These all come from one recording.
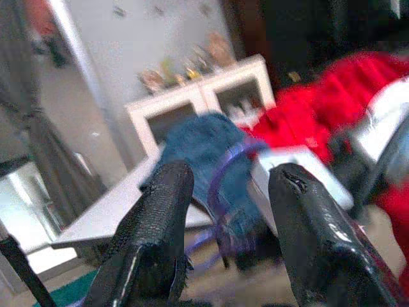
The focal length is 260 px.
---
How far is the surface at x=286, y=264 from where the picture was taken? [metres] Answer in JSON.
{"estimate_m": 0.08}
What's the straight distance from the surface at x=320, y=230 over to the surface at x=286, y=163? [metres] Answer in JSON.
{"estimate_m": 0.03}
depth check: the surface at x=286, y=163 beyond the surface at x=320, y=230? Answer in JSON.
{"estimate": true}
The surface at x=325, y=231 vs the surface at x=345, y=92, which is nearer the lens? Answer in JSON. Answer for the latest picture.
{"estimate": "surface at x=325, y=231"}
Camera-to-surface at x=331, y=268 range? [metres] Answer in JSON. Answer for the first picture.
{"estimate_m": 0.06}
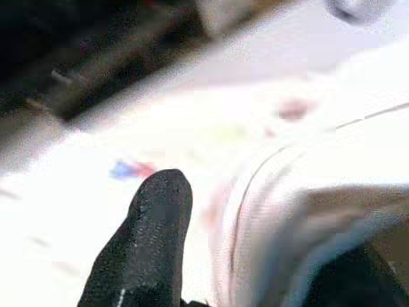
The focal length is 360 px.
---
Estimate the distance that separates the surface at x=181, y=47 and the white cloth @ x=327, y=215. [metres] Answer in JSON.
{"estimate_m": 0.82}
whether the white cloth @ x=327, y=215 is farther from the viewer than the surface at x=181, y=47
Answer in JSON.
{"estimate": false}
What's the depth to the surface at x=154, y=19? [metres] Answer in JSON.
{"estimate_m": 0.91}
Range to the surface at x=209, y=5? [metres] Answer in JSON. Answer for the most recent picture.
{"estimate_m": 0.88}
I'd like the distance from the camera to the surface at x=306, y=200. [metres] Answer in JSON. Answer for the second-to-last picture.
{"estimate_m": 0.07}
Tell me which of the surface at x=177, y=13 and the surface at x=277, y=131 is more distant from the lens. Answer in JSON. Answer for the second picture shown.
{"estimate": "surface at x=177, y=13"}
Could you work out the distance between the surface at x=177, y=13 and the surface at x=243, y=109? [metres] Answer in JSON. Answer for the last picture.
{"estimate_m": 0.59}
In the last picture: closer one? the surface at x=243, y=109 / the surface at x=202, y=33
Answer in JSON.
{"estimate": "surface at x=243, y=109"}
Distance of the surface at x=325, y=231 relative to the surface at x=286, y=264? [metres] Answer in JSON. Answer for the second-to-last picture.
{"estimate_m": 0.03}
